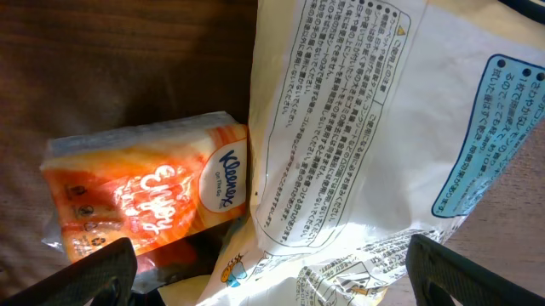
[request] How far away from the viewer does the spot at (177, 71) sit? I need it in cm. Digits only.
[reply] 12.9
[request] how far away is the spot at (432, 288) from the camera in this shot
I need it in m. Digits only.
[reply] 0.083
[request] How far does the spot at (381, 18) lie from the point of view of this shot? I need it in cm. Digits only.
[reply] 8.5
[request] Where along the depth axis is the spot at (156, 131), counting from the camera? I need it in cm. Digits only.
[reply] 11.2
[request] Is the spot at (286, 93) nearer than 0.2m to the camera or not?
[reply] Yes.
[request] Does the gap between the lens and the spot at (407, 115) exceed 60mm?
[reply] Yes.
